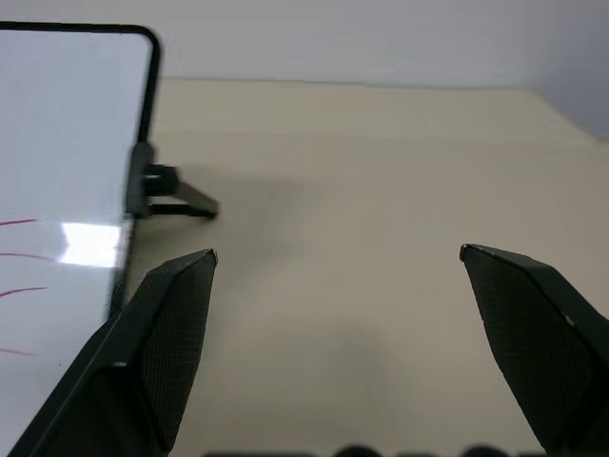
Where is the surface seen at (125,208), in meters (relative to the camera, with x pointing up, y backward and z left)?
(0.008, -0.156, 0.073)

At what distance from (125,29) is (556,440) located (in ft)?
0.67

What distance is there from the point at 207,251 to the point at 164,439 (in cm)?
4.5

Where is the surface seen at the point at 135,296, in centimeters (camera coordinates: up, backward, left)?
(-1.3, -7.0, 3.1)

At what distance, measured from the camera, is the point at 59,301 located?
0.522 feet

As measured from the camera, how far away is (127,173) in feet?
0.52

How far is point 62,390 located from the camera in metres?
0.06

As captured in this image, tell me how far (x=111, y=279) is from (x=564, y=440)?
0.16 m

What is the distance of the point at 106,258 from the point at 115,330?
0.11 m

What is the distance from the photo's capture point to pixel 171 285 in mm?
73

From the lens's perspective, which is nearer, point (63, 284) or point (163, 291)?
point (163, 291)

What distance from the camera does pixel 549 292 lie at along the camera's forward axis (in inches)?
2.70

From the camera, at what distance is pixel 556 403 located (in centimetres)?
6.6

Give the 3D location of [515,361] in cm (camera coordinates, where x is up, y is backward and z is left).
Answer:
(-2.8, -7.7, -4.5)

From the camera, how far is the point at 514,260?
0.263 ft

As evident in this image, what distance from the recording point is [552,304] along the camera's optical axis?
0.07m

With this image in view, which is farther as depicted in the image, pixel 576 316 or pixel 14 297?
pixel 14 297

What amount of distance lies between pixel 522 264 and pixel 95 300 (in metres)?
0.16

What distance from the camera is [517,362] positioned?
77 millimetres

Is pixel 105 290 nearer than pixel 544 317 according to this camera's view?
No

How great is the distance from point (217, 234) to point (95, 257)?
0.372 feet
